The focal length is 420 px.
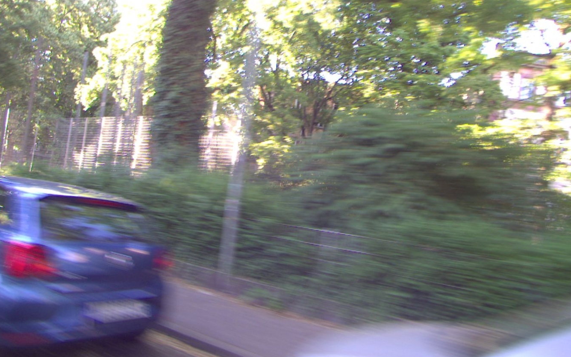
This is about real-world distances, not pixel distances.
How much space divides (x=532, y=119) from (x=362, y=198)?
2545 millimetres

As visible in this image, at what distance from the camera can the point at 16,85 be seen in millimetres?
14921

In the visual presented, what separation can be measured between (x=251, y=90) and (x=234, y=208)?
1.82 metres

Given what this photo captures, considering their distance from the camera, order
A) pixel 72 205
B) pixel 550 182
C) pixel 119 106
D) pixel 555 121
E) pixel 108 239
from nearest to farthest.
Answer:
1. pixel 72 205
2. pixel 108 239
3. pixel 550 182
4. pixel 555 121
5. pixel 119 106

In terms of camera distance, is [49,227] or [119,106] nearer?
[49,227]

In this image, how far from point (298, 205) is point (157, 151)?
356cm

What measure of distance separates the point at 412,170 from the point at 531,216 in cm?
209

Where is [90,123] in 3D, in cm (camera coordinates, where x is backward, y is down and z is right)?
(-3778, -470, -1744)

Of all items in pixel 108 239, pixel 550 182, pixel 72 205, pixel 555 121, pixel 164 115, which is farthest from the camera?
pixel 164 115

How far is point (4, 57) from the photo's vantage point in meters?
13.5

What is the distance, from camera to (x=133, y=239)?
11.8 ft

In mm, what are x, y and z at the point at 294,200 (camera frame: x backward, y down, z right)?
(-7789, 398, 171)

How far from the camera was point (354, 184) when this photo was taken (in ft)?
22.1

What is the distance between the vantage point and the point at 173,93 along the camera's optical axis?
10.0 m

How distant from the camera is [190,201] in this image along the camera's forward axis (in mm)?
7294

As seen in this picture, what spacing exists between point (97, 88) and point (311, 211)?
107 feet

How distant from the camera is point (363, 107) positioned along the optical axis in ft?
21.1

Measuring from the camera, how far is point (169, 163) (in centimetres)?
874

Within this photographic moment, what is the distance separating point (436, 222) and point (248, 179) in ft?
12.6

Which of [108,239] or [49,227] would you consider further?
[108,239]

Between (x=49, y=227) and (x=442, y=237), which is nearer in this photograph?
(x=49, y=227)

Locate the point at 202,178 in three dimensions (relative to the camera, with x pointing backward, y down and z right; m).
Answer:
(-7.91, 0.01, -1.56)

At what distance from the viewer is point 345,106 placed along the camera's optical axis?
765cm
